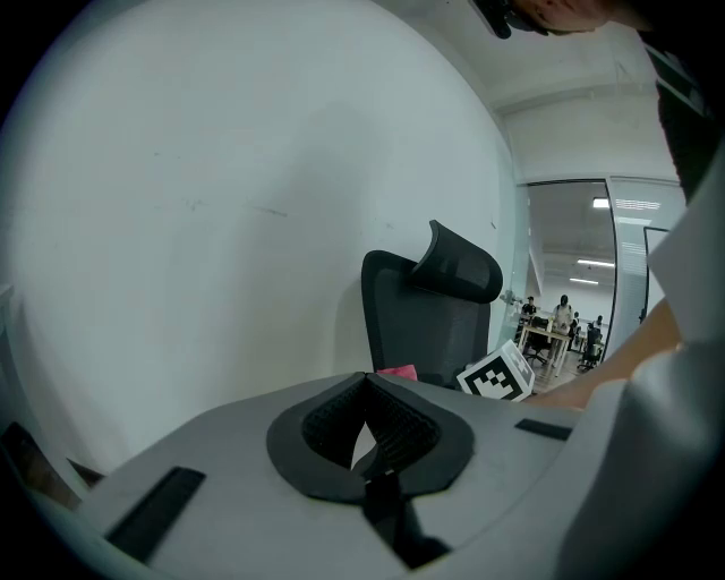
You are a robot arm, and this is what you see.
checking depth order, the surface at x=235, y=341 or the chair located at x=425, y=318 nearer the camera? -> The surface at x=235, y=341.
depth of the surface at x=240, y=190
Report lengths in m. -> 0.252m.
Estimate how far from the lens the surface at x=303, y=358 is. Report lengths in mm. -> 343mm.
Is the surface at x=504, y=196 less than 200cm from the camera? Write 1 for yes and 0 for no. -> 1
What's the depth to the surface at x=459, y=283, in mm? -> 426mm.
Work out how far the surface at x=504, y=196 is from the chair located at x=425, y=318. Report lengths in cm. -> 126.4cm.
